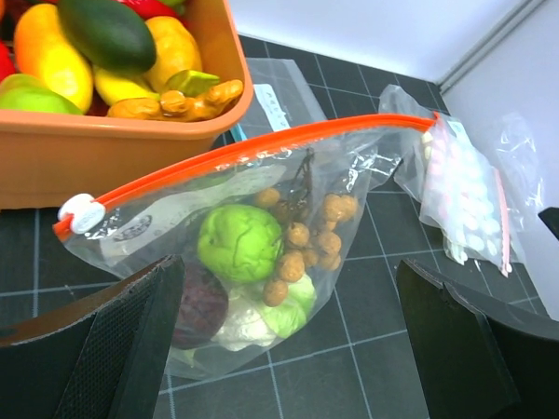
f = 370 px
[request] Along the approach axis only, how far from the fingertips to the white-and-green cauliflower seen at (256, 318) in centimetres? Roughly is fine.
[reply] About 5 cm along the axis.
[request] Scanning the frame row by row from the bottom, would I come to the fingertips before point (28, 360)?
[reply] No.
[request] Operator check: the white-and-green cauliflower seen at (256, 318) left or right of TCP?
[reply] Easy: left.
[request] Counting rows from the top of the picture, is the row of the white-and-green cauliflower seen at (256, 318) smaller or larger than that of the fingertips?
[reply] The row number is larger for the white-and-green cauliflower seen at (256, 318).
